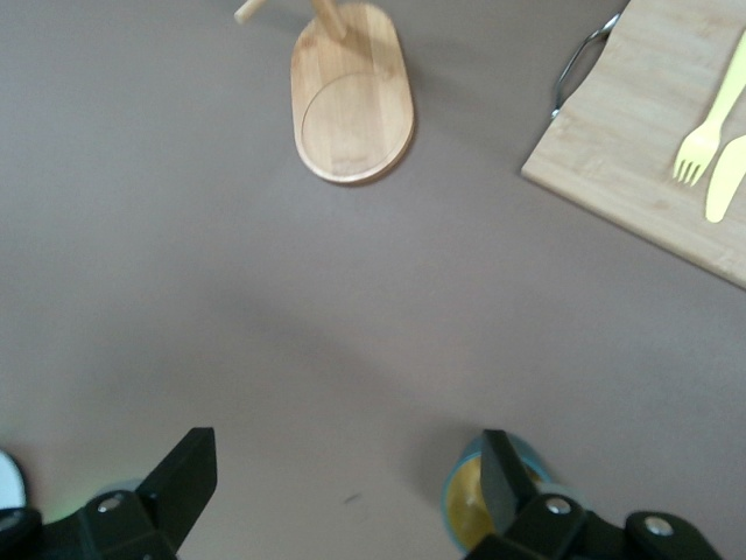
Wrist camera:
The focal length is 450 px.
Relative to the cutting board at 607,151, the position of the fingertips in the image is lower.
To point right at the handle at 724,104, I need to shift 30.5 centimeters right and 19.6 centimeters up.
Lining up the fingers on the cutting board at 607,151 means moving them 22.1 centimeters right and 16.2 centimeters up.
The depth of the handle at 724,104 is 38.1 centimeters.
